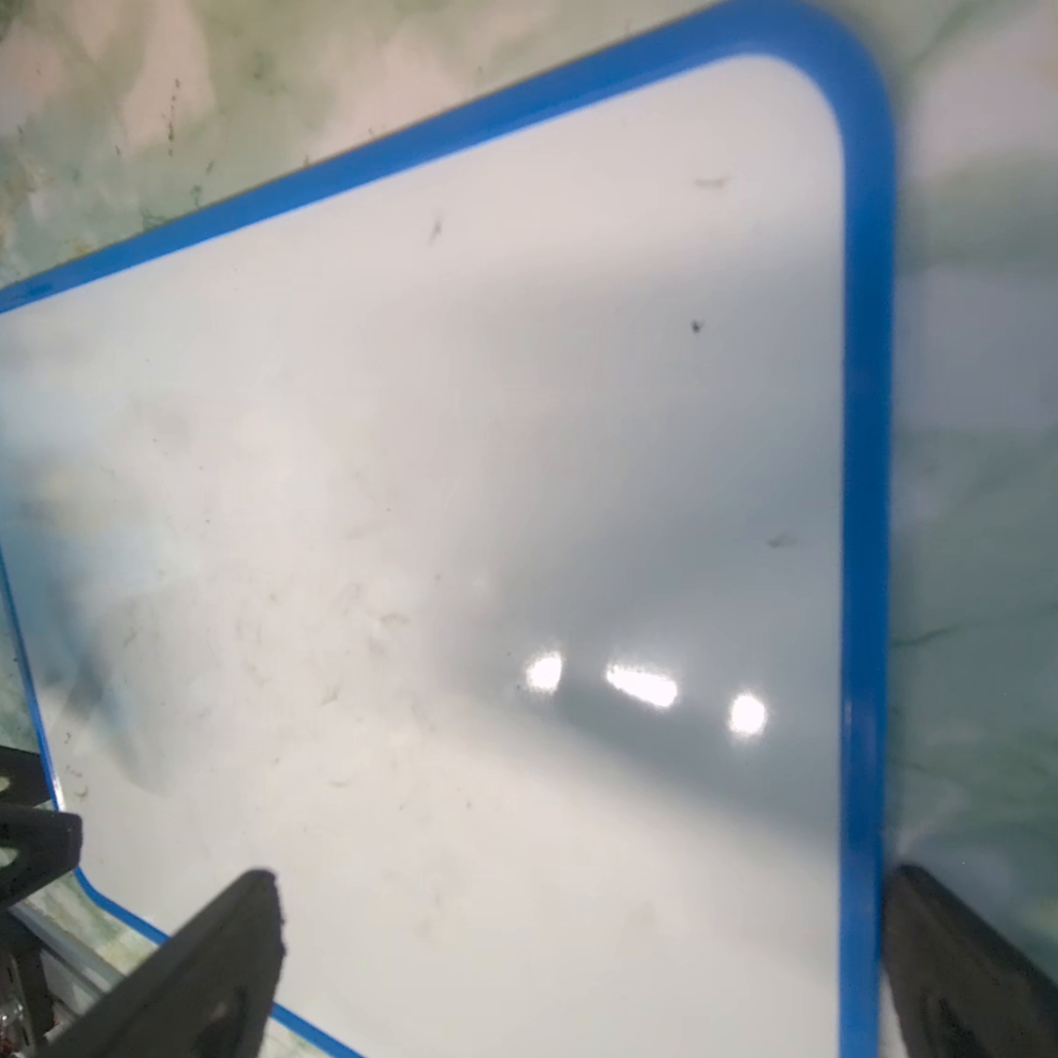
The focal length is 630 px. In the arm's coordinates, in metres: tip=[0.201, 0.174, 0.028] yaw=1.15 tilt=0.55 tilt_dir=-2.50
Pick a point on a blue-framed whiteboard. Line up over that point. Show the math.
Blue-framed whiteboard: at (429, 449)
Where the gripper would land: (622, 820)
Offset right in the image ≈ -0.041 m
Offset up in the image ≈ 0.062 m
Image right, in the arm's axes = (cos(yaw), sin(yaw)) = (cos(1.15), sin(1.15)) = (0.408, 0.913)
Image up, in the arm's axes = (-sin(yaw), cos(yaw)) = (-0.913, 0.408)
Move = offset right × image right + offset up × image up = -0.041 × (0.408, 0.913) + 0.062 × (-0.913, 0.408) = (-0.073, -0.012) m
Goal = tip + move = (0.201, 0.174) + (-0.073, -0.012) = (0.128, 0.162) m
Length of the move = √((-0.073)² + (-0.012)²) = 0.074 m
Lined up already (within 0.02 m)? 0.074 ≥ 0.02, so no
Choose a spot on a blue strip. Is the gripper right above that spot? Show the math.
Blue strip: at (559, 91)
Where the gripper would land: (622, 820)
Offset right in the image ≈ -0.013 m
Offset up in the image ≈ 0.114 m
Image right, in the arm's axes = (cos(yaw), sin(yaw)) = (cos(1.15), sin(1.15)) = (0.408, 0.913)
Image up, in the arm's axes = (-sin(yaw), cos(yaw)) = (-0.913, 0.408)
Move = offset right × image right + offset up × image up = -0.013 × (0.408, 0.913) + 0.114 × (-0.913, 0.408) = (-0.109, 0.035) m
Goal = tip + move = (0.201, 0.174) + (-0.109, 0.035) = (0.092, 0.209) m
Length of the move = √((-0.109)² + 0.035²) = 0.114 m
Lined up (within 0.02 m)? 0.114 ≥ 0.02, so no
